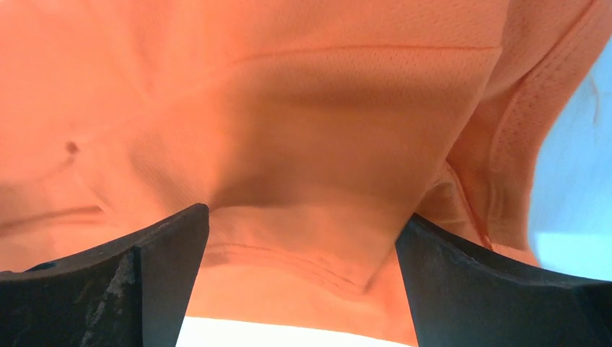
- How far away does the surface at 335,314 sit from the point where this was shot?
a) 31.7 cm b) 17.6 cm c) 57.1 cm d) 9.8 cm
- b
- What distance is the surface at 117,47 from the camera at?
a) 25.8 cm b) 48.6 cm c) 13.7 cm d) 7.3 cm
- c
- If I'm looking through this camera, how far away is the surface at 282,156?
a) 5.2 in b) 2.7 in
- a
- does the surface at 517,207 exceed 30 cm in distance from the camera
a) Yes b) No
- b
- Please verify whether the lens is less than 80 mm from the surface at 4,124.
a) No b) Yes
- a
